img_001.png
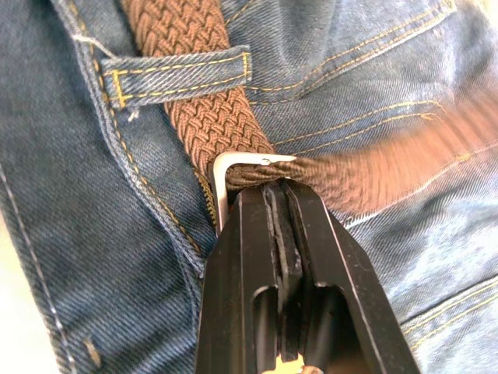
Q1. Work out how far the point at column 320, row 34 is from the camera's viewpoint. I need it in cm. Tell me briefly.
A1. It's roughly 12.4 centimeters from the lens.

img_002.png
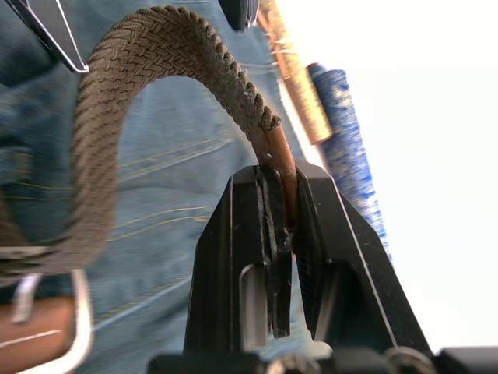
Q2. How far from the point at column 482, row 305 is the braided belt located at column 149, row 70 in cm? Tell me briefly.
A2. approx 66.4 centimeters

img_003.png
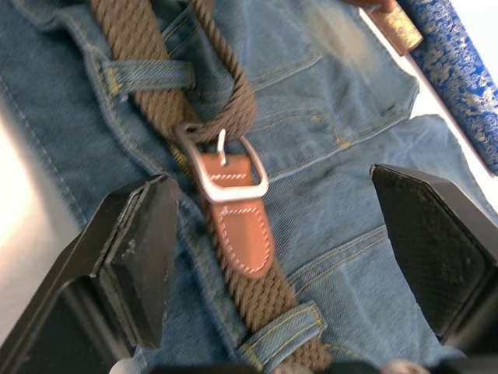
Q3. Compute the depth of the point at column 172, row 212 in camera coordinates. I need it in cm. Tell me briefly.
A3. Its depth is about 9.3 centimeters.

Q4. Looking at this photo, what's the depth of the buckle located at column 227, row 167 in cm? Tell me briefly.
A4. 13.7 centimeters or so.

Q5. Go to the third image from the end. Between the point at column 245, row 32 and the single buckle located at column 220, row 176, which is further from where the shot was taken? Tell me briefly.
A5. The point at column 245, row 32 is further away.

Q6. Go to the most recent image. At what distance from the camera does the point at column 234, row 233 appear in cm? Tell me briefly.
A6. It's about 12.6 centimeters away.

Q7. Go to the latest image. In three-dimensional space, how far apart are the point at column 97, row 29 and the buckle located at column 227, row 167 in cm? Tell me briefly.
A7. ~8.3 centimeters

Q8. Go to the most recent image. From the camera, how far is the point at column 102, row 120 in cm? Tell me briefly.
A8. 12.6 centimeters or so.

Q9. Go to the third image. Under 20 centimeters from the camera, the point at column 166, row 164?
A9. yes

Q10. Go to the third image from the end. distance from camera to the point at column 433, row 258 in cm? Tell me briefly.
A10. Estimated at 12.6 centimeters.

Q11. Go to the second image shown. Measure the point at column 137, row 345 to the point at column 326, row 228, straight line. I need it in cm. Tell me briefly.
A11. Somewhere around 13.6 centimeters.

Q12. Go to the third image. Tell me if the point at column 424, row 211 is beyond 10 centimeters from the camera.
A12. no

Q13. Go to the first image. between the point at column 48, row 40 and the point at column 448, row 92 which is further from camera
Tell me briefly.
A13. The farther one is the point at column 448, row 92.

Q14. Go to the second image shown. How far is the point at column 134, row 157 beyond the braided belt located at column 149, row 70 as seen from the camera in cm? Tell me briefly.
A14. Roughly 7.7 centimeters farther from the camera.

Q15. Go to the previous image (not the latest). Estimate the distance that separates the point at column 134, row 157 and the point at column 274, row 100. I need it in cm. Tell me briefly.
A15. It's about 31.9 centimeters.

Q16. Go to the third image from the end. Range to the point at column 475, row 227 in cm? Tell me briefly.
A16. Around 13.6 centimeters.

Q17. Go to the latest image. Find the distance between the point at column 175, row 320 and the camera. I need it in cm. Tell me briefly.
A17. Roughly 10.9 centimeters.

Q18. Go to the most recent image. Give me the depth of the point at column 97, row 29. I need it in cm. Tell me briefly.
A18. The point at column 97, row 29 sits about 13.4 centimeters away.

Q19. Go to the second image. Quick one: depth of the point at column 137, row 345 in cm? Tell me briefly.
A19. Its depth is about 15.4 centimeters.

